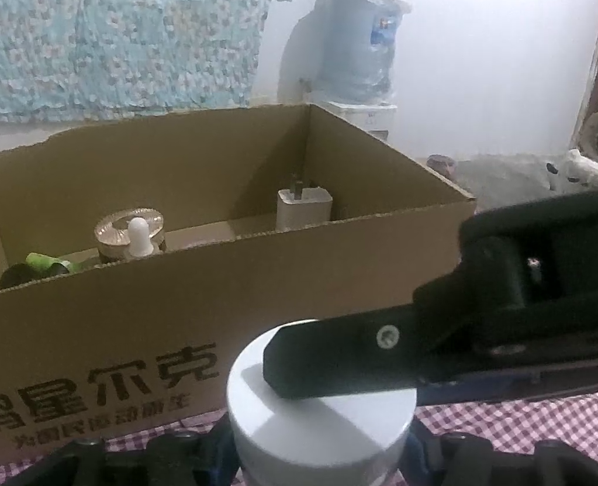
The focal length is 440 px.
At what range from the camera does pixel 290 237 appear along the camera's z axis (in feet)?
0.682

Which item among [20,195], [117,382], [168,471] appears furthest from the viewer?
[20,195]

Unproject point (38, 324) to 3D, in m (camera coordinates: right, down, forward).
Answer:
(-0.116, 0.031, 0.169)

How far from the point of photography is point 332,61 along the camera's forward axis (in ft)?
4.895

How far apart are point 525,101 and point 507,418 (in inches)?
95.11

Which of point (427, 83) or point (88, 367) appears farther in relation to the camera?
point (427, 83)

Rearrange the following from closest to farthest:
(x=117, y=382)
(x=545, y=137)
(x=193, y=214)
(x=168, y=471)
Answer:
1. (x=168, y=471)
2. (x=117, y=382)
3. (x=193, y=214)
4. (x=545, y=137)

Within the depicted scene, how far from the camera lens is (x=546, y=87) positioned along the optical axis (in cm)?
220.0

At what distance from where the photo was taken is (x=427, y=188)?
0.282 m

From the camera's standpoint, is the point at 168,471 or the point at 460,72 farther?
the point at 460,72

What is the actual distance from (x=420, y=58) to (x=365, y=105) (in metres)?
0.487

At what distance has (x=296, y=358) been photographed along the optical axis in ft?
0.325

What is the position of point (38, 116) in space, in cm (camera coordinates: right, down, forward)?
(-83.7, -44.6, 122.7)

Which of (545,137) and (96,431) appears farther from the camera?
(545,137)

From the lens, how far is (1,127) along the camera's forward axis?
1.168 m

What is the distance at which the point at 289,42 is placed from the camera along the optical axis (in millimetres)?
1515

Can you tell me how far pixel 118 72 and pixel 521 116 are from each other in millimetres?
2055

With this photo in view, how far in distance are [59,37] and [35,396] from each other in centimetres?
136.2

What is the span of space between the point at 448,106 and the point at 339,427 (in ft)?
6.926

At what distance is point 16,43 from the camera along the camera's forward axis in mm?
1071

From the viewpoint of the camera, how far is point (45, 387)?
0.608 feet

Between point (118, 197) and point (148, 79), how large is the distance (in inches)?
45.65

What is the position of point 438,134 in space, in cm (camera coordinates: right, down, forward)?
(65.9, -53.8, 202.8)
